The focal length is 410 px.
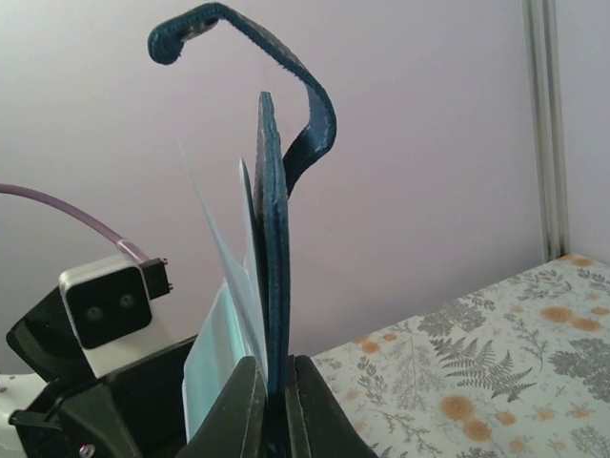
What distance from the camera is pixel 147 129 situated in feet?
1.887

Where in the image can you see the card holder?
(274,239)

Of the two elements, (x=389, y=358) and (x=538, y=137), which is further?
(x=538, y=137)

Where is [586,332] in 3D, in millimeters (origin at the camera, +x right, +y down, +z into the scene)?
(395, 146, 604)

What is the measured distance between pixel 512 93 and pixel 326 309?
47.9 cm

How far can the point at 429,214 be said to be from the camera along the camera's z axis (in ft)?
2.408

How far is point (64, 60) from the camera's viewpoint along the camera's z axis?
522 millimetres

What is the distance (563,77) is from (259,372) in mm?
777

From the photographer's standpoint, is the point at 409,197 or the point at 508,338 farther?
the point at 409,197

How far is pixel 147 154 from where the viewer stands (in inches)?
23.04

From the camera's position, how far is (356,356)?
680 millimetres

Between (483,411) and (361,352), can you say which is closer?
(483,411)

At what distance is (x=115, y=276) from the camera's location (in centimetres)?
21.5

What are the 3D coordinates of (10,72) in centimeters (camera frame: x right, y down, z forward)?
(-39.0, -20.7, 51.0)

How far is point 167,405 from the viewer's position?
0.746 ft

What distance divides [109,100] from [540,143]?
707 millimetres

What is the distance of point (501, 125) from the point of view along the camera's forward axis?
0.717 meters

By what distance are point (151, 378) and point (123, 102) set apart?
45.6 cm
